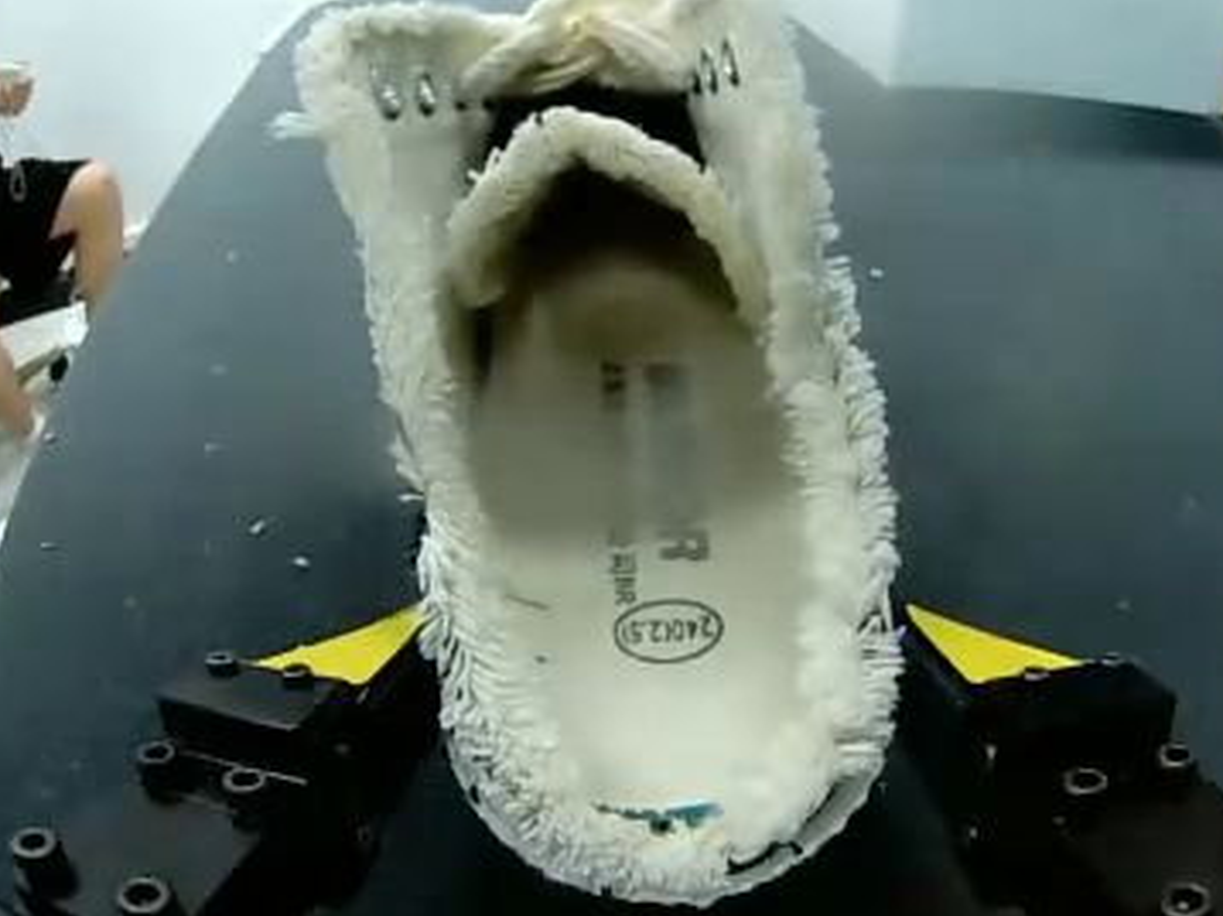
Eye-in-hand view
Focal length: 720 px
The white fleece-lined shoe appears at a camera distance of 139 mm.
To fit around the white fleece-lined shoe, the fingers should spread 67 mm.
